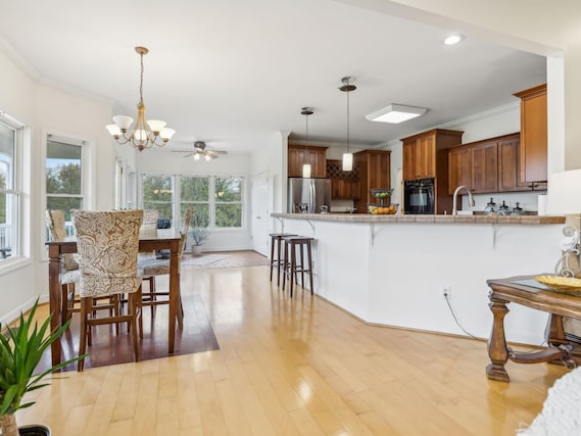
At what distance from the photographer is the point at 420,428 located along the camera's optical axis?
167cm

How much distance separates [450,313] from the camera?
2918 millimetres

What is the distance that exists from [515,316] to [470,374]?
893 mm

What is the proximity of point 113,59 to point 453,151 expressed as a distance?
5.10 m

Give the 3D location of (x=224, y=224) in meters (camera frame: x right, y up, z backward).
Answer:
(-1.81, -0.17, -8.72)

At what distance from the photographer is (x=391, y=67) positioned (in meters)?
3.56

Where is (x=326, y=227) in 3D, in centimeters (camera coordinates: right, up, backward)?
(46, -12, -414)

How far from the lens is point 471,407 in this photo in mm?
1842

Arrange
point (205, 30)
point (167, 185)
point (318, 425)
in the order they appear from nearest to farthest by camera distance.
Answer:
1. point (318, 425)
2. point (205, 30)
3. point (167, 185)

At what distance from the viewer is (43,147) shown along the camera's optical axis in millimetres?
3819

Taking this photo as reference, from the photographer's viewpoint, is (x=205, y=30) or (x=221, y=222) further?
(x=221, y=222)

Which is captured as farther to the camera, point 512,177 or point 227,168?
point 227,168

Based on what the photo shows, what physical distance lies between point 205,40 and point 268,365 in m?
2.83

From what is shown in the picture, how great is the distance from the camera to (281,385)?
2.07 metres

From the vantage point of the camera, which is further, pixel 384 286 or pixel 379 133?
pixel 379 133

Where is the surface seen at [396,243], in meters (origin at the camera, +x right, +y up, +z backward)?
(1.03, -0.25, -3.12)

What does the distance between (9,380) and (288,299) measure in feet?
10.2

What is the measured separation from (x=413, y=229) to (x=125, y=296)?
3685 millimetres

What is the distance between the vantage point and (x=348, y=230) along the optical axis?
3.61m

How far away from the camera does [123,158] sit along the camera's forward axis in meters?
5.78

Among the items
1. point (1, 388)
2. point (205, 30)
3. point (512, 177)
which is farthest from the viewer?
point (512, 177)

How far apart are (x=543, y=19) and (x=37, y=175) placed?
5.17 metres

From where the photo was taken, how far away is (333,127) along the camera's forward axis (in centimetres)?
610
